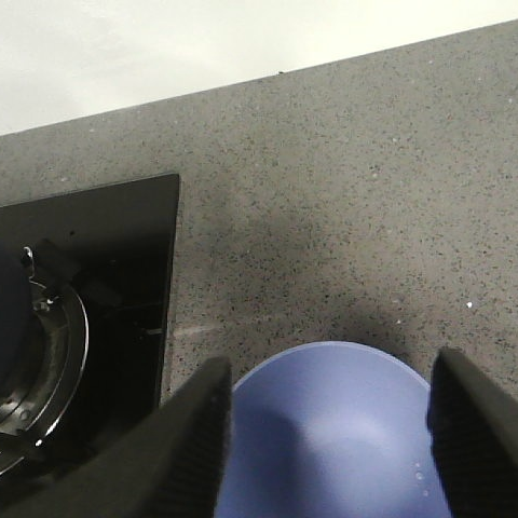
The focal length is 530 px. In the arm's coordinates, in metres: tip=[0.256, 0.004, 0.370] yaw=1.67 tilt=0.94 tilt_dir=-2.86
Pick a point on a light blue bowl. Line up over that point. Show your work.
Light blue bowl: at (332, 437)
Where the gripper would land: (433, 503)
Offset right in the image ≈ -0.061 m
Offset up in the image ≈ 0.043 m
Image right, in the arm's axes = (cos(yaw), sin(yaw)) = (cos(1.67), sin(1.67)) = (-0.099, 0.995)
Image up, in the arm's axes = (-sin(yaw), cos(yaw)) = (-0.995, -0.099)
Move = offset right × image right + offset up × image up = -0.061 × (-0.099, 0.995) + 0.043 × (-0.995, -0.099) = (-0.037, -0.065) m
Target = tip + move = (0.256, 0.004) + (-0.037, -0.065) = (0.219, -0.061) m
Length of the move = √((-0.037)² + (-0.065)²) = 0.075 m
Lined up before moving (within 0.02 m)? 0.075 ≥ 0.02, so no
